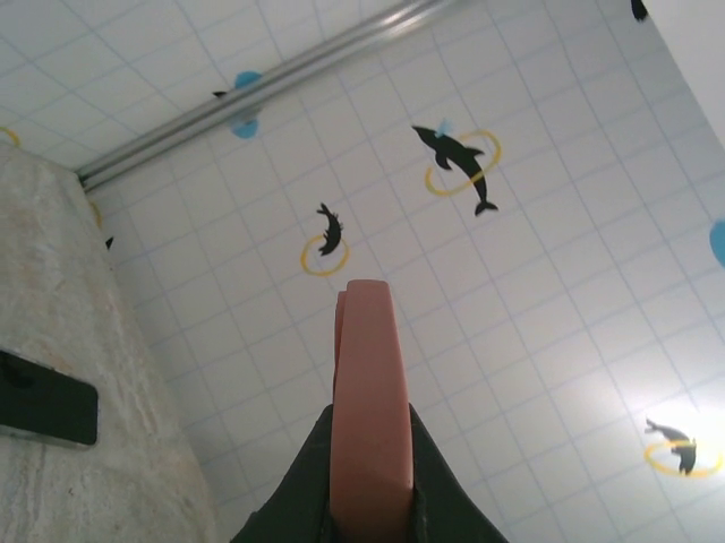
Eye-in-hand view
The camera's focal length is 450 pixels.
Between point <65, 516> and point <415, 223>, what's the distance?
Options: 523.4 cm | 118.9 cm | 249.4 cm | 56.6 cm
=> 56.6 cm
Please tell me the depth of point <96, 69> as seen from the camera.
Options: 21.7 cm | 34.6 cm | 55.1 cm | 87.8 cm
=> 55.1 cm
How far is point <380, 294> to point <654, 102>?
Options: 124.9 cm | 192.5 cm | 52.7 cm | 81.1 cm
=> 81.1 cm
Camera distance of point <65, 516>?
Options: 15.5 cm | 64.8 cm | 25.0 cm | 40.2 cm
=> 40.2 cm
Measure point <159, 351> to point <96, 69>, straight line.
Options: 22.7 cm | 42.4 cm
=> 42.4 cm
So is point <654, 102> further from the camera than 40 cm, would you say?
Options: No | Yes
=> Yes
Range to point <159, 351>?
Options: 73.0 cm | 10.5 cm | 38.2 cm | 20.0 cm
=> 73.0 cm
Estimate how far from the lens point <380, 294> is.
Options: 72.3 cm | 38.1 cm | 10.6 cm | 20.0 cm
=> 10.6 cm
